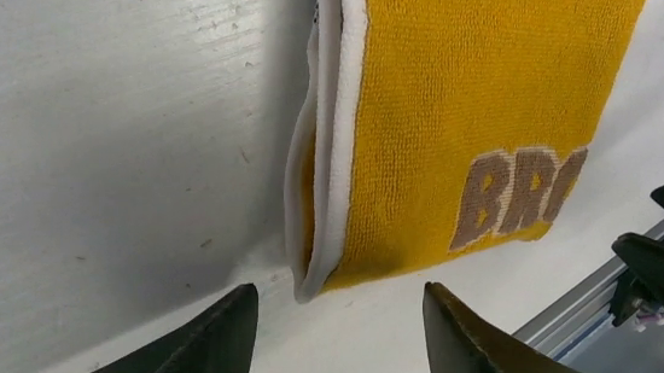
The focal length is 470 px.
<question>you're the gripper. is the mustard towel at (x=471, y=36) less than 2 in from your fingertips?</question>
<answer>no</answer>
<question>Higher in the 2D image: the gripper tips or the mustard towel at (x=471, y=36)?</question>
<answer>the mustard towel at (x=471, y=36)</answer>
